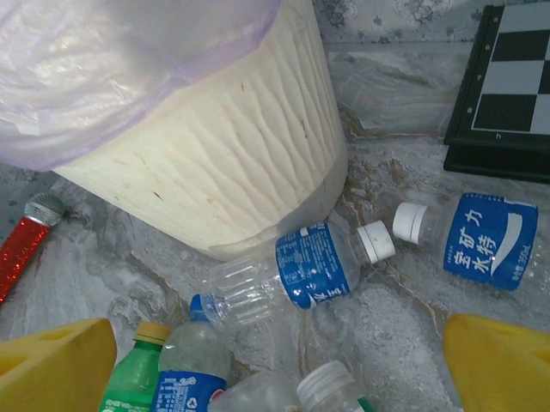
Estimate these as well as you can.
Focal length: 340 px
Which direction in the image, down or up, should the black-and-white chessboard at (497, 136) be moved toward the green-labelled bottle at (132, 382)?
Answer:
down
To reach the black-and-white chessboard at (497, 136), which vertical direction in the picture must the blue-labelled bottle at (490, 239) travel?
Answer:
up
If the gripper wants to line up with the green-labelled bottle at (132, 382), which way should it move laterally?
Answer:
left
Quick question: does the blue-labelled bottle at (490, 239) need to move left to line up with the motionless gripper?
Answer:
Yes.
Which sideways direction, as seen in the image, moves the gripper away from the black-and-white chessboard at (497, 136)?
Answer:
left
